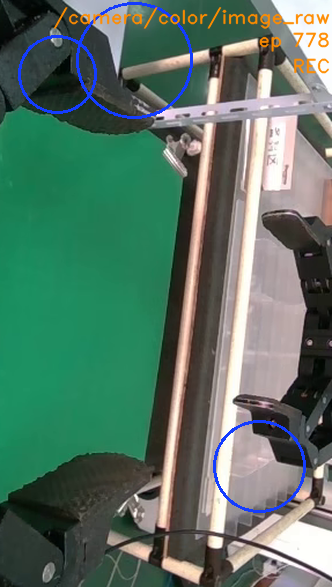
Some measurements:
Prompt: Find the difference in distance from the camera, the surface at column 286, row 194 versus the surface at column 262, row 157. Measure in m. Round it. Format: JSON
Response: {"answer_m": 0.21}

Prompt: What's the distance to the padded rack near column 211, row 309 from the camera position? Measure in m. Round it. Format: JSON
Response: {"answer_m": 1.00}

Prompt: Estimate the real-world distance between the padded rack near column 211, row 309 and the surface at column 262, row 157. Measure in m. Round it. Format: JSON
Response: {"answer_m": 0.32}

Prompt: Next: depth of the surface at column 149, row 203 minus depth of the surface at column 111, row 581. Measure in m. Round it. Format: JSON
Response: {"answer_m": -1.28}

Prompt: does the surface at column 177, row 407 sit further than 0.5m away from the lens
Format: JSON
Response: {"answer": true}

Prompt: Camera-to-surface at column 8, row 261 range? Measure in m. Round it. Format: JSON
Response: {"answer_m": 0.57}

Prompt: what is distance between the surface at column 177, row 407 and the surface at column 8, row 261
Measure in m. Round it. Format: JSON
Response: {"answer_m": 0.52}

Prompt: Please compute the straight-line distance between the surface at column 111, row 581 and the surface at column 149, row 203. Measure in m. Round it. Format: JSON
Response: {"answer_m": 1.82}

